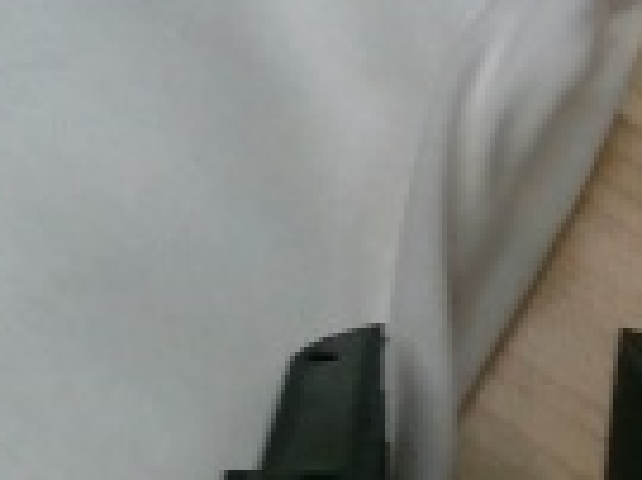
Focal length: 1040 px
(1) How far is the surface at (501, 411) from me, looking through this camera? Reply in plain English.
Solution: The depth is 11.8 cm.
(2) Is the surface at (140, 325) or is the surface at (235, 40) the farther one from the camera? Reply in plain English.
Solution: That's the surface at (235, 40).
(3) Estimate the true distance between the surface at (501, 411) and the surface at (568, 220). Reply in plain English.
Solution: Close to 2.7 cm.
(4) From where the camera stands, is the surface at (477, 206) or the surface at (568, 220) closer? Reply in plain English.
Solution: The surface at (477, 206) sits closer.
